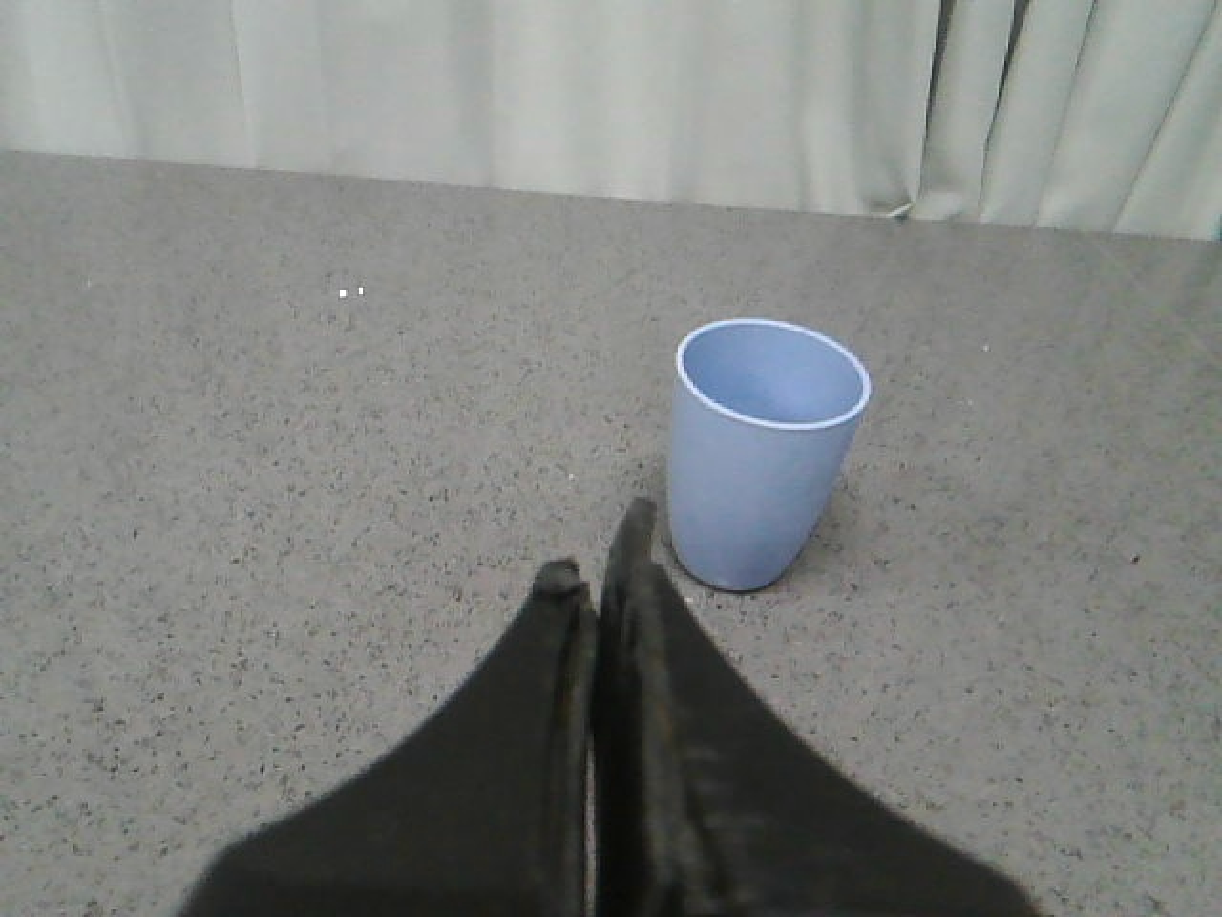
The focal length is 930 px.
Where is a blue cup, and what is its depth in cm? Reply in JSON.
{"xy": [770, 396], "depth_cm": 42.1}
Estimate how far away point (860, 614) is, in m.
0.417
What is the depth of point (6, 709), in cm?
34.2
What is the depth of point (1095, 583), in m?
0.446
